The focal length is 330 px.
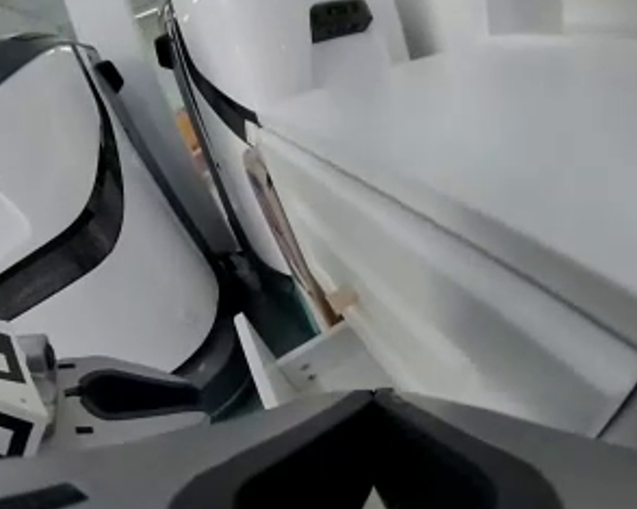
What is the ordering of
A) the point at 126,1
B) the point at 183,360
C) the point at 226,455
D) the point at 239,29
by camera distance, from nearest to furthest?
the point at 226,455
the point at 239,29
the point at 183,360
the point at 126,1

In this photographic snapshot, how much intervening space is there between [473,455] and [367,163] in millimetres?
130

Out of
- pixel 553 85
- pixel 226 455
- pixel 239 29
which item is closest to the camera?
pixel 226 455

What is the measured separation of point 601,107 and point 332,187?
161 millimetres

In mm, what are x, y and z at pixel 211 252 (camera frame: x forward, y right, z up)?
(1305, -428, 7)

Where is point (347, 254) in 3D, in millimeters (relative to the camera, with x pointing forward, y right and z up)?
(234, 21, 0)

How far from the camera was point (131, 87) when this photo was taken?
106.0 centimetres

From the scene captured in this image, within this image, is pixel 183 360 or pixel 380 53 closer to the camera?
pixel 380 53

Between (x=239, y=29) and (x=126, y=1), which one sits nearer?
(x=239, y=29)

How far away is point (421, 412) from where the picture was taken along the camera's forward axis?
88 millimetres

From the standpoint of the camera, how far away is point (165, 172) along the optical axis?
124.7 cm

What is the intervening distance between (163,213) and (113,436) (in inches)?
29.81

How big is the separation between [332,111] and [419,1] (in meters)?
0.81

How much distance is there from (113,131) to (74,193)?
0.24 meters

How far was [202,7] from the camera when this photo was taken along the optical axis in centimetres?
57.9

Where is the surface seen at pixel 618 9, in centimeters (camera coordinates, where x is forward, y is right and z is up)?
(31.6, 47.7, 40.6)

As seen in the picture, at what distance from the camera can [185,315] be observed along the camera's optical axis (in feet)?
2.68

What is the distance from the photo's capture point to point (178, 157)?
1244mm

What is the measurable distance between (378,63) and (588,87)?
2.166 feet

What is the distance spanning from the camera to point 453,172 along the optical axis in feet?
0.39

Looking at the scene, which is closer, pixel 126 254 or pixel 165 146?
pixel 126 254

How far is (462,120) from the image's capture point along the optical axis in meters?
0.16

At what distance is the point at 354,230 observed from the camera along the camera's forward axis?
19.4 centimetres
